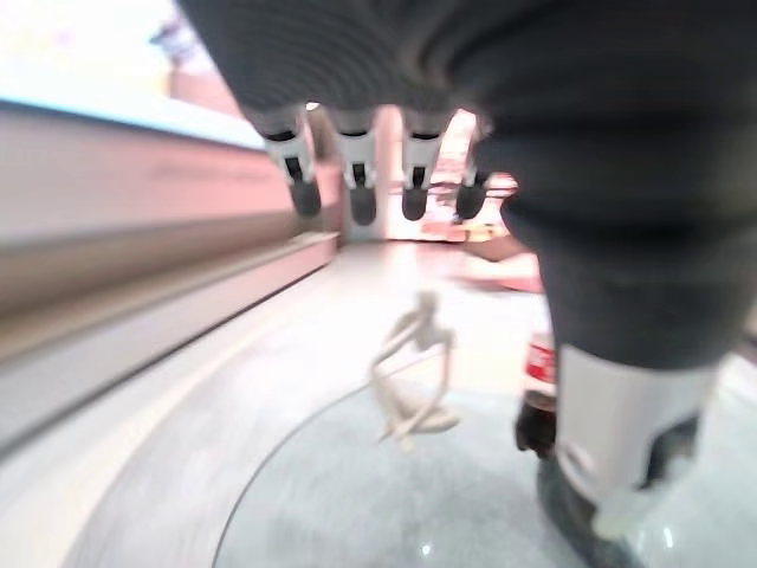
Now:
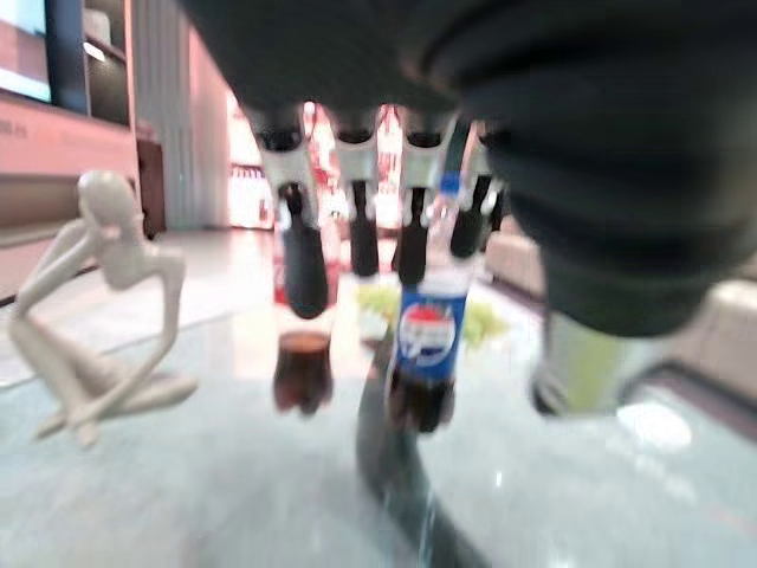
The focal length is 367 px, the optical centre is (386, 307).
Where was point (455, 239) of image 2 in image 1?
moved
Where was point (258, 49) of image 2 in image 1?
on the gripper
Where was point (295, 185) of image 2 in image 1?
on the gripper
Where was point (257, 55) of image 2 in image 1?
on the gripper
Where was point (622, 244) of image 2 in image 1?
on the gripper
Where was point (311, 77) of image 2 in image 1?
on the gripper
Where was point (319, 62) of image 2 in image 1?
on the gripper
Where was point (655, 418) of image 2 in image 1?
out of view
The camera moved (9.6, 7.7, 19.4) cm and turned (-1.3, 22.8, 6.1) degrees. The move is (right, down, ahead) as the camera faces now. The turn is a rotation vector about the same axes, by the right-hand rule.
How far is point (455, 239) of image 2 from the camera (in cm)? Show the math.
In image 1: it moved, so can't triangulate
Depth ≈ 15.4 cm
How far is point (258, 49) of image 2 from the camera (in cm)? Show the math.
In image 1: it moves with the camera, so can't triangulate
Depth ≈ 6.4 cm
